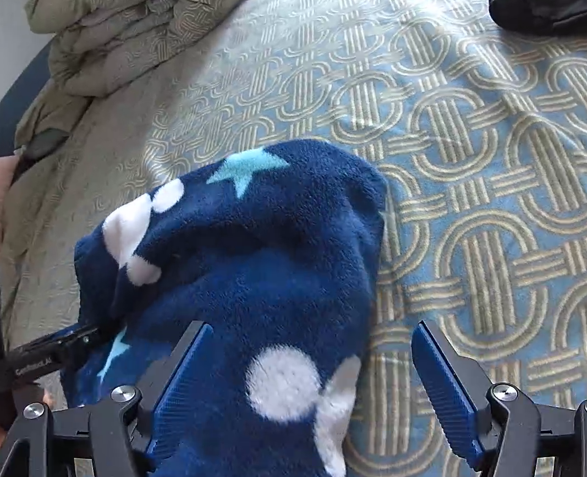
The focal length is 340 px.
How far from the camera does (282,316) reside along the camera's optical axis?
0.141m

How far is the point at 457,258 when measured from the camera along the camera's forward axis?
17.9 cm

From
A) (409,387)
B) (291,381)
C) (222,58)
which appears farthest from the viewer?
(222,58)

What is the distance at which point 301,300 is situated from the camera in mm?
145

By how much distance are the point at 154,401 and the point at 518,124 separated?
0.817 feet

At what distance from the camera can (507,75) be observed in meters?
0.202

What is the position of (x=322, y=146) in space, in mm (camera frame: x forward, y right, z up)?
(183, 16, 51)

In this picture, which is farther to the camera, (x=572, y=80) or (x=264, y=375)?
(x=572, y=80)

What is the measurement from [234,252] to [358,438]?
0.123m

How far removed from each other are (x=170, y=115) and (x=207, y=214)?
14.30 inches

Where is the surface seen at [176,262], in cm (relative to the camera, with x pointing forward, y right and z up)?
(18.6, -6.7, -1.4)

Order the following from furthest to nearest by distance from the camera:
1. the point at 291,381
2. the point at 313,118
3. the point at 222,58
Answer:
1. the point at 222,58
2. the point at 313,118
3. the point at 291,381

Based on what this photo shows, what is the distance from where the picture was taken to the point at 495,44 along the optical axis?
220 mm

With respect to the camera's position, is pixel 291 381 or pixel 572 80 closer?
pixel 291 381

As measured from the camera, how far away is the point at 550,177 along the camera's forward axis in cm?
16.2

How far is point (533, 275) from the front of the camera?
0.490 ft

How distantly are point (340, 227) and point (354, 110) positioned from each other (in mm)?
151

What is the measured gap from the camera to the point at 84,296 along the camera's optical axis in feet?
0.748

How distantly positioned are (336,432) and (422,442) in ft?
0.186

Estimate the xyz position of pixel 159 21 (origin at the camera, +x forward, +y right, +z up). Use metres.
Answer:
(0.568, -0.291, 0.452)

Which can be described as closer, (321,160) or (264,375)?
(264,375)

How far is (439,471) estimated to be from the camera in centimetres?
13.2

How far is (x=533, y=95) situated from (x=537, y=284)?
14.2 centimetres
